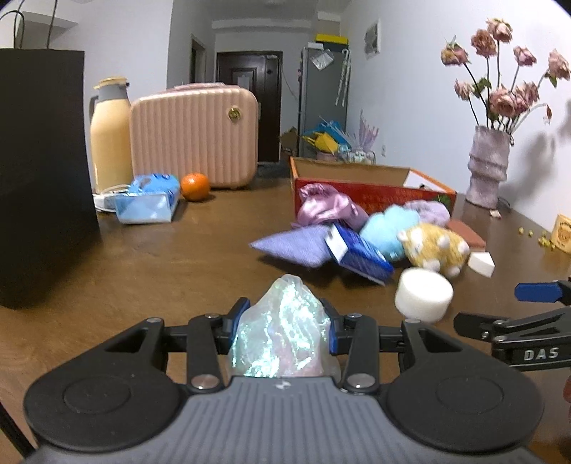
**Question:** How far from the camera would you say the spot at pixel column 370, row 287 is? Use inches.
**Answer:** 11.4in

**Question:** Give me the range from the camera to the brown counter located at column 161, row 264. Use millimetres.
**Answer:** 315mm

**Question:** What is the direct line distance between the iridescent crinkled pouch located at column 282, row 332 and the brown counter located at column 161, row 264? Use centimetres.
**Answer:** 26.3cm

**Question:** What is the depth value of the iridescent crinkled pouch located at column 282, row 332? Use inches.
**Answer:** 4.1in

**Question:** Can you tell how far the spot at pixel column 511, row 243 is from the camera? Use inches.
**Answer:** 16.3in

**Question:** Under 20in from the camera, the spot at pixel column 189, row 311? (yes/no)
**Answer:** Yes

